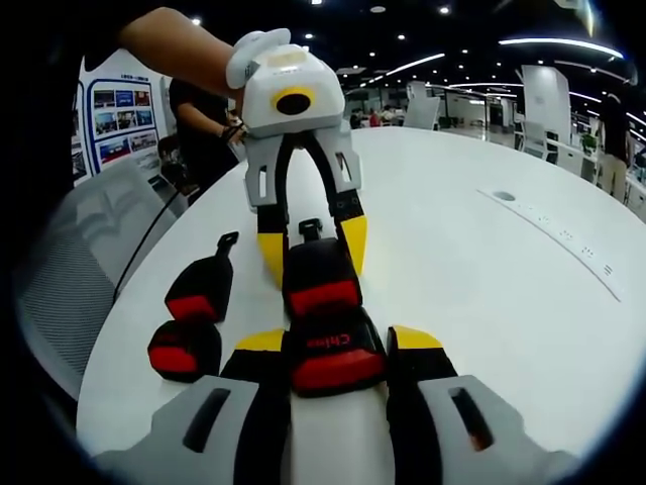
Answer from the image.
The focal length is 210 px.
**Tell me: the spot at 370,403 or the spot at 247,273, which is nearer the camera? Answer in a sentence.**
The nearer to the camera, of the spot at 370,403 and the spot at 247,273, is the spot at 370,403.

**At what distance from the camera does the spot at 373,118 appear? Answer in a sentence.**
The z-distance from the camera to the spot at 373,118 is 452.7 centimeters.

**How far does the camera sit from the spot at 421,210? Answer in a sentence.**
By my estimate, the spot at 421,210 is 25.6 centimeters from the camera.

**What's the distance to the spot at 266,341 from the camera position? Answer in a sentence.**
By my estimate, the spot at 266,341 is 9.0 centimeters from the camera.

